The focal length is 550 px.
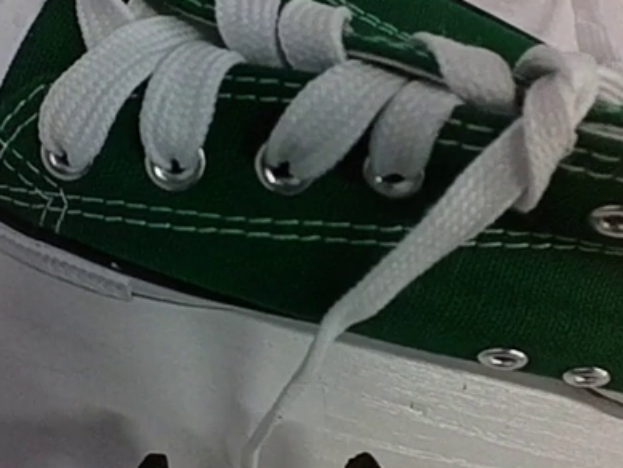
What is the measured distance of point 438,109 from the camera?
0.068 meters

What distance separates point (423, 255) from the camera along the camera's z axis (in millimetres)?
71

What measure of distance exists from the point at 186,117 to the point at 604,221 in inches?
2.46

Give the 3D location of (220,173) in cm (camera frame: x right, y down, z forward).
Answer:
(-1.4, -0.9, 8.4)

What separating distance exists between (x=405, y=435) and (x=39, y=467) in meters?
0.089

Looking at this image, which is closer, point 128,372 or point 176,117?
point 176,117

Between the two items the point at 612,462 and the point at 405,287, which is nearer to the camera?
the point at 405,287

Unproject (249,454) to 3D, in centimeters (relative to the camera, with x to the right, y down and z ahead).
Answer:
(-1.4, 5.1, 12.0)

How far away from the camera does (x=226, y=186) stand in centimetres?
8.4

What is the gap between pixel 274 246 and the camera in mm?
86

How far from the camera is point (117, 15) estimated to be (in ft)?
0.265

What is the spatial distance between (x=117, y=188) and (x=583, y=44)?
0.444 feet

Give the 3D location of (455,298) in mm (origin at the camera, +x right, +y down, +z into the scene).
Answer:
(23, 10, 84)

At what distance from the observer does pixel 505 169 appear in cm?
6.3

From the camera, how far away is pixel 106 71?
0.076m

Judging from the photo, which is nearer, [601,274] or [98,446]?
[601,274]

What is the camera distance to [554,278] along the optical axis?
0.270 ft

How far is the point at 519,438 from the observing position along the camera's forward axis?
0.126 meters
